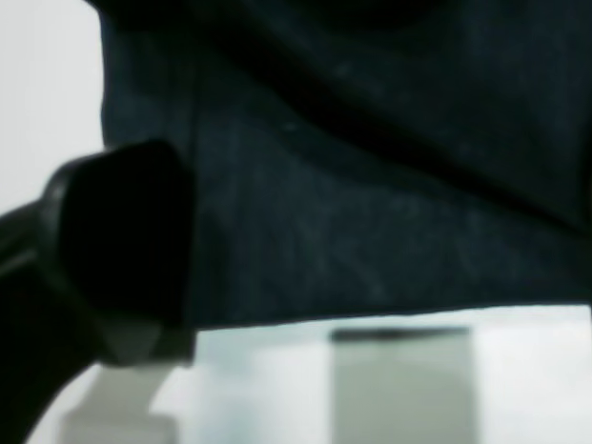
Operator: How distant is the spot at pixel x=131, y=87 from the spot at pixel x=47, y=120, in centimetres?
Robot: 4.4
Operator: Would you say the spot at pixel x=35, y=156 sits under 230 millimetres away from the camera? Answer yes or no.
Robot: yes
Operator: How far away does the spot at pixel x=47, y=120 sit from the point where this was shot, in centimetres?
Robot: 15.6
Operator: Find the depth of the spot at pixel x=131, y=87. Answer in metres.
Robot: 0.124
